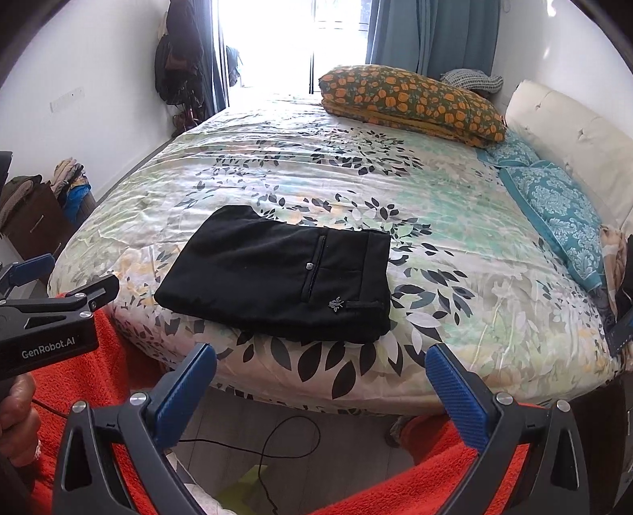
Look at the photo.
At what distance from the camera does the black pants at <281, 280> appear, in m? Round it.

0.35 m.

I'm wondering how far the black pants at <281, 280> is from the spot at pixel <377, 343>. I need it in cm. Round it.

16 cm.

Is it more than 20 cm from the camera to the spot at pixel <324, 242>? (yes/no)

Yes.

